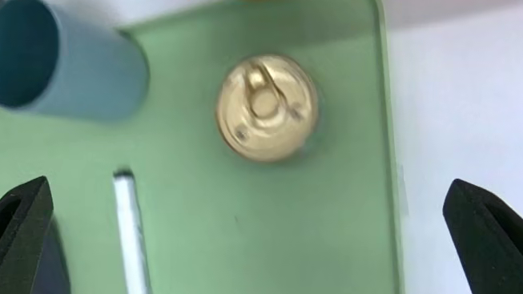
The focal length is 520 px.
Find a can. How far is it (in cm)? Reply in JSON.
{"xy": [266, 113], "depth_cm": 32.1}
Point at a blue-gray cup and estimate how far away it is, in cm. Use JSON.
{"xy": [34, 49], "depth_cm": 35.5}
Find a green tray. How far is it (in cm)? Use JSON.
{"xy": [273, 235], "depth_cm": 35.9}
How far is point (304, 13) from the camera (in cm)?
34.3
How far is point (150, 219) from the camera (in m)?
0.403
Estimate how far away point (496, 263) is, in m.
0.097
